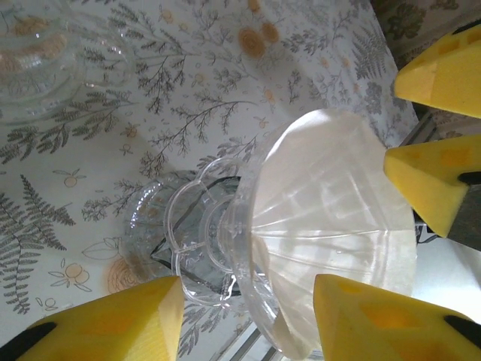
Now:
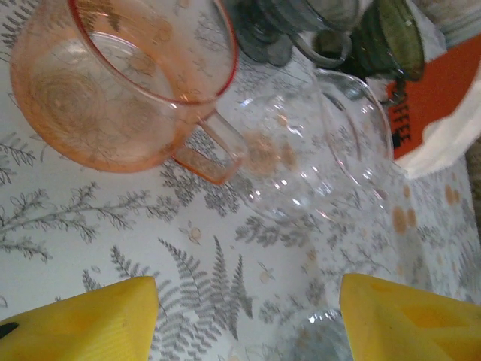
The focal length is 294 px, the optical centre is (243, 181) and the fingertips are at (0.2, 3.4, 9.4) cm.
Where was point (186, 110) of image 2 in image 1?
out of view
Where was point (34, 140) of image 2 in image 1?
out of view
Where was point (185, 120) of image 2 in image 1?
out of view
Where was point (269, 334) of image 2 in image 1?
[107, 227]
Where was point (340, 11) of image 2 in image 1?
out of view
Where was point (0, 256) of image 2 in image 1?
out of view
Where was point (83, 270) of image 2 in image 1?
out of view
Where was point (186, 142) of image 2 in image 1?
out of view
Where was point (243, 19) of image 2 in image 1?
out of view
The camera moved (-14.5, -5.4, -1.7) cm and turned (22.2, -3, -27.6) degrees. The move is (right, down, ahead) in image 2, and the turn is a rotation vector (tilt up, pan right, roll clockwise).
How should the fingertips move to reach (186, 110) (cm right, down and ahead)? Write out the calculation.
Match in image 1: out of view, so can't triangulate
Estimated depth: about 12.7 cm
Right of the camera = (x - centre x) * depth / focal length = (186 - 243) * 12.7 / 294 = -2.5 cm
Down from the camera = (y - centre y) * depth / focal length = (110 - 181) * 12.7 / 294 = -3.1 cm
Offset = (right, down, depth) - fingertips = (-2.5, -3.1, 12.7) - (0.2, 3.4, 9.4) = (-2.7, -6.5, 3.3) cm
Would closing now pinch that exact spot? no
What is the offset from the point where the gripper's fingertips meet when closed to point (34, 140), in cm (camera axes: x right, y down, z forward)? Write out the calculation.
Match in image 1: out of view, so can't triangulate
Estimated depth: about 16.0 cm
Right of the camera = (x - centre x) * depth / focal length = (34 - 243) * 16.0 / 294 = -11.4 cm
Down from the camera = (y - centre y) * depth / focal length = (140 - 181) * 16.0 / 294 = -2.2 cm
Offset = (right, down, depth) - fingertips = (-11.4, -2.2, 16.0) - (0.2, 3.4, 9.4) = (-11.6, -5.6, 6.6) cm
Would closing now pinch that exact spot? no
